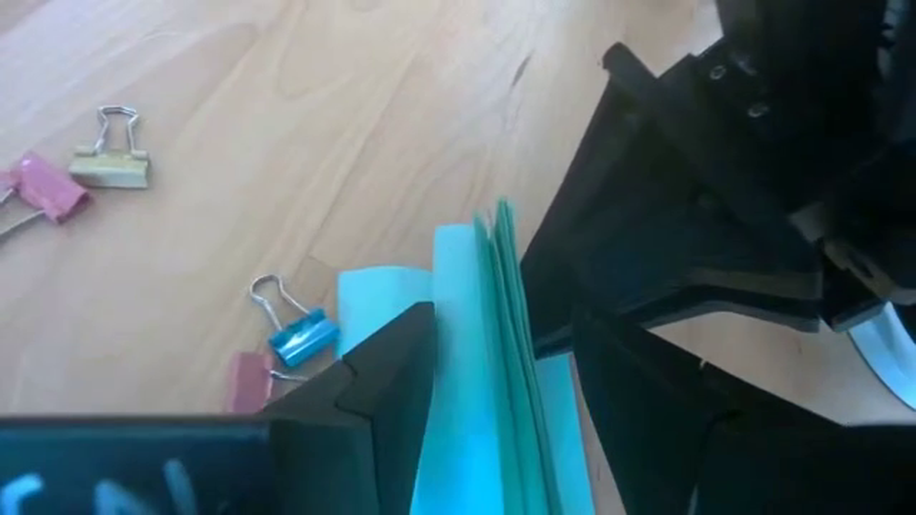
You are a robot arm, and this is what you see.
<question>The blue clip at pixel (x=301, y=338) sideways from the fingers: how far? In inches, please.</question>
<answer>1.9 in left</answer>
<question>Is the gripper to the left of the pink clip at pixel (x=46, y=186) in the image? (yes/no)</question>
<answer>No</answer>
<question>How far away along the pointing direction is the pink clip at pixel (x=46, y=186) from the gripper fingertips? In inches, please.</question>
<answer>0.4 in</answer>
<question>How far forward of the tool tip is the blue clip at pixel (x=301, y=338), along the tool axis? In inches, please.</question>
<answer>0.2 in</answer>
